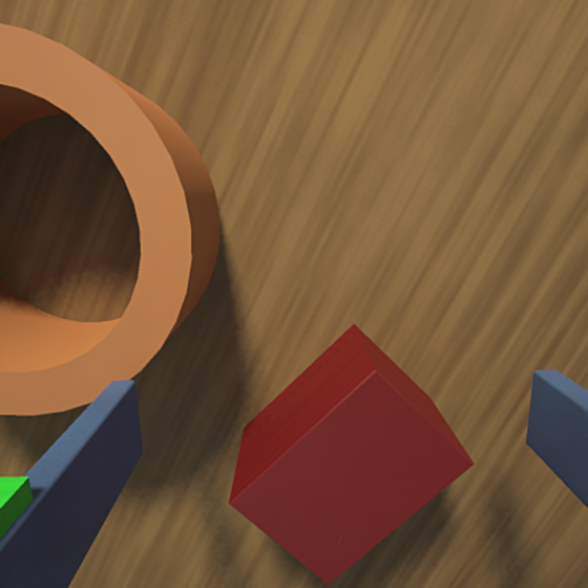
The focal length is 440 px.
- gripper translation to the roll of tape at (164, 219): left by 4.5 cm, up by 5.2 cm, forward by 0.4 cm
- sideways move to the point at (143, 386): left by 7.1 cm
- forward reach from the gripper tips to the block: 0.6 cm
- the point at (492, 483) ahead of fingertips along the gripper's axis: 5.2 cm
